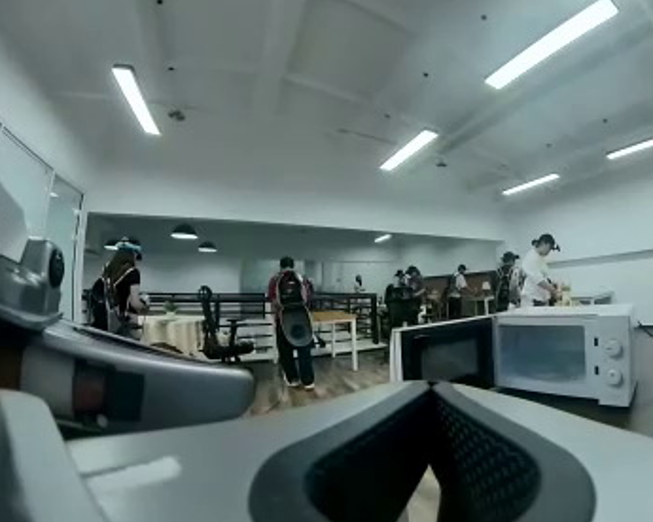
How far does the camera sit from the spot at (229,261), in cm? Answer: 527.0 centimeters
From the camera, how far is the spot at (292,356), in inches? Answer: 135.5 inches
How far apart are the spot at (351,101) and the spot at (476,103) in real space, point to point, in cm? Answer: 171.6 centimeters
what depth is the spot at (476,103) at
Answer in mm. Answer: 3165 millimeters
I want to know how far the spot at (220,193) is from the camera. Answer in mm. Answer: 4513 millimeters
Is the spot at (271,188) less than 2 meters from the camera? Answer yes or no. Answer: no
